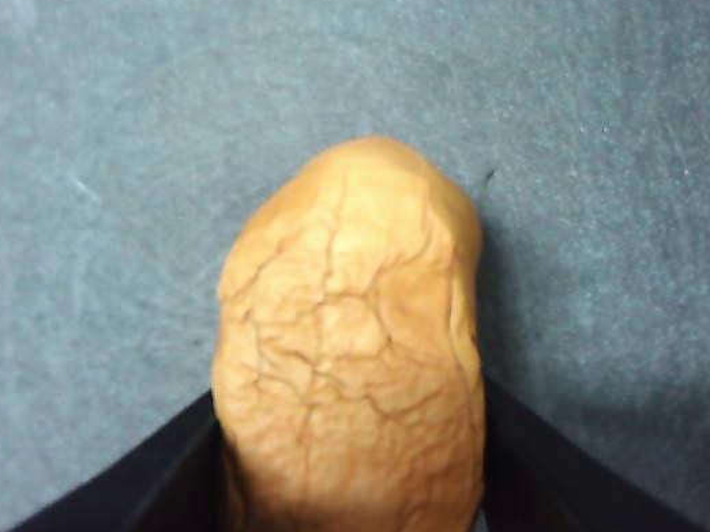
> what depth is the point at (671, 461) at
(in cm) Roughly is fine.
Approx. 14 cm.
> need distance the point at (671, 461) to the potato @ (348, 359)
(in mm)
Approx. 92 mm.
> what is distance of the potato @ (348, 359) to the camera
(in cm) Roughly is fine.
Approx. 9 cm.
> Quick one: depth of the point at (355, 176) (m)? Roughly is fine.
Approx. 0.10 m.
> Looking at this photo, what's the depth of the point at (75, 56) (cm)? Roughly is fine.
Approx. 16 cm.
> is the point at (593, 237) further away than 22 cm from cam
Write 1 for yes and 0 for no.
0
